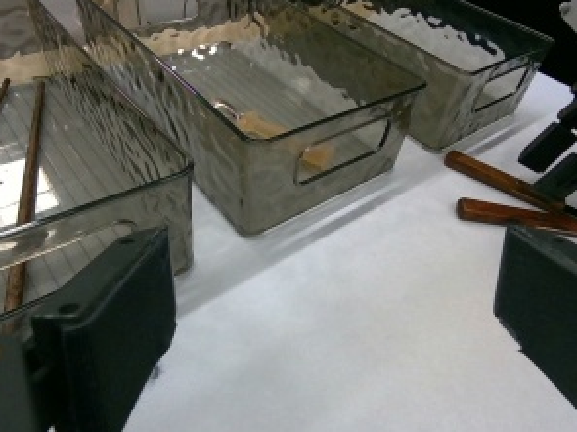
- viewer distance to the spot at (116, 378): 7.3 centimeters.
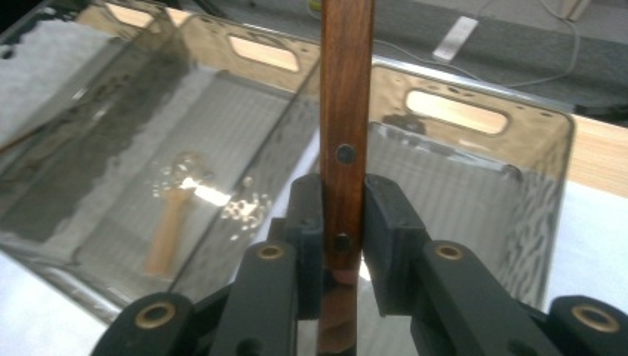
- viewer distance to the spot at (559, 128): 23.7 centimeters.
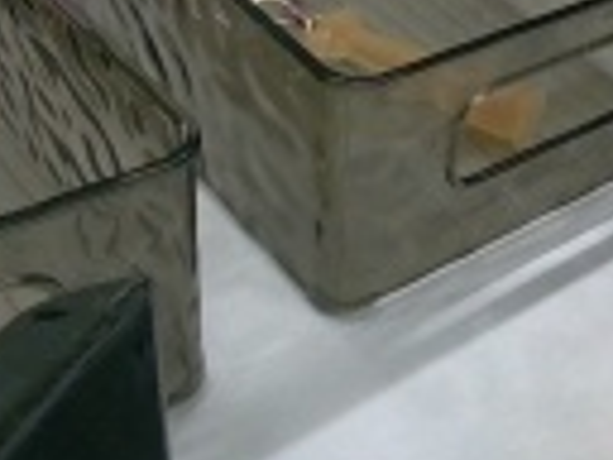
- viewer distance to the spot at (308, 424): 25.4 centimeters.
